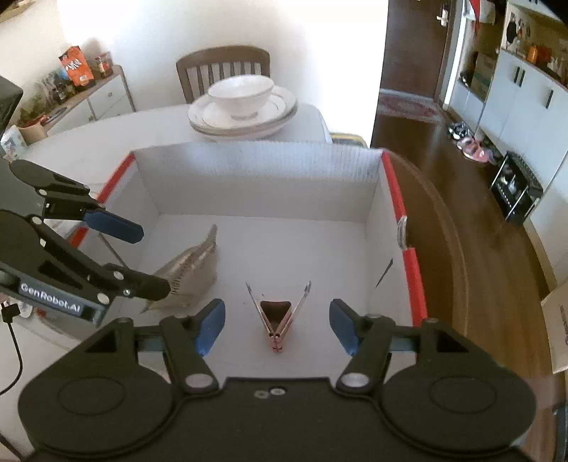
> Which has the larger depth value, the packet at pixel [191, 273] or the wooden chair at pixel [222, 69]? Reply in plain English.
That would be the wooden chair.
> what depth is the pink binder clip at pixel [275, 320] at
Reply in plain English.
The depth is 0.174 metres.
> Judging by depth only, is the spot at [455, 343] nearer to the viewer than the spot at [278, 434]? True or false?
False
